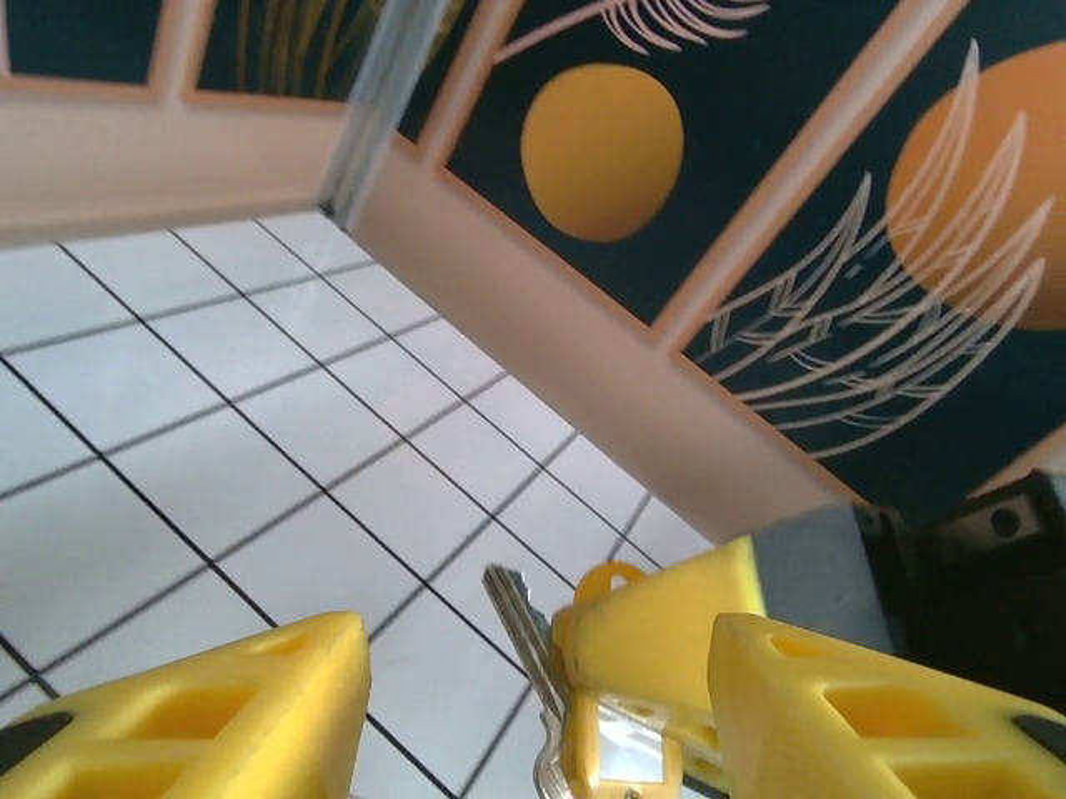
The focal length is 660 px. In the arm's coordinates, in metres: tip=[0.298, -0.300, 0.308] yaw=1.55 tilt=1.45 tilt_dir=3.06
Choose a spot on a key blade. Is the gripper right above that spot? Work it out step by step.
Key blade: pixel (520, 625)
Where the gripper would land: below the picture
Offset right in the picture ≈ 0.009 m
Offset up in the picture ≈ 0.021 m
Picture right, in the arm's axes = (cos(yaw), sin(yaw)) = (cos(1.55), sin(1.55)) = (0.021, 1.000)
Picture up, in the arm's axes = (-sin(yaw), cos(yaw)) = (-1.000, 0.021)
Move = offset right × picture right + offset up × picture up = 0.009 × (0.021, 1.000) + 0.021 × (-1.000, 0.021) = (-0.021, 0.009) m
New position = tip + move = (0.298, -0.300) + (-0.021, 0.009) = (0.277, -0.291) m
Distance to move = √((-0.021)² + 0.009²) = 0.023 m
Lined up (within 0.02 m)? 0.023 ≥ 0.02, so no
